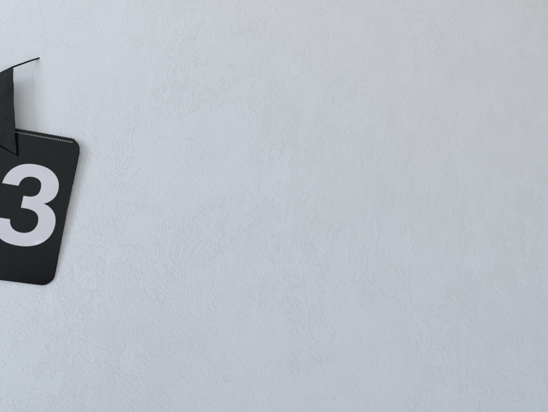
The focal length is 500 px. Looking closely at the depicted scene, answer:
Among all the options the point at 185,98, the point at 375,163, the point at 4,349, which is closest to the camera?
the point at 4,349

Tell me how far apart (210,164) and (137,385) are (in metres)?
0.48

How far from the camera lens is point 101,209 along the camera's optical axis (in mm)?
1039

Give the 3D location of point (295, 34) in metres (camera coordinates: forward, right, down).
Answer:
(1.21, 0.05, -0.41)

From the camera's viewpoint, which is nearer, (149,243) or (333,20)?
(149,243)

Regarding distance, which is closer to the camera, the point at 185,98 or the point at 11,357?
the point at 11,357

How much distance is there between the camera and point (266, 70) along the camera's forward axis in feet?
3.86

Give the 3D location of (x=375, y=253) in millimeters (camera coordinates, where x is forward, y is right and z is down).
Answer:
(1159, 235, 110)

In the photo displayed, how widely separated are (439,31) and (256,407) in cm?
102

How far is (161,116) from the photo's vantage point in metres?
1.10

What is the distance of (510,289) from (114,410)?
3.08 ft

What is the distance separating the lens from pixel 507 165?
128 centimetres

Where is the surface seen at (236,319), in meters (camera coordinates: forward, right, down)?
(1.06, -0.08, 0.24)

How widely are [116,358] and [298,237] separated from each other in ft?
1.49

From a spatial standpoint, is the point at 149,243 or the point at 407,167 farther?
the point at 407,167

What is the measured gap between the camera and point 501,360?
3.88ft

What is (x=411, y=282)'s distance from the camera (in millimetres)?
1166

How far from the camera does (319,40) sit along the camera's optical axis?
122 cm

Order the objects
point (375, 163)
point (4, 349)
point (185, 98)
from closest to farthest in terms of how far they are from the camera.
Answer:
point (4, 349)
point (185, 98)
point (375, 163)

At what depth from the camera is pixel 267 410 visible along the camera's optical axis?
1.04 meters

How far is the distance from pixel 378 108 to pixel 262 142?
30cm

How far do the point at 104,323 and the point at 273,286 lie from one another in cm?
36

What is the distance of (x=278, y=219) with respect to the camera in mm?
1121
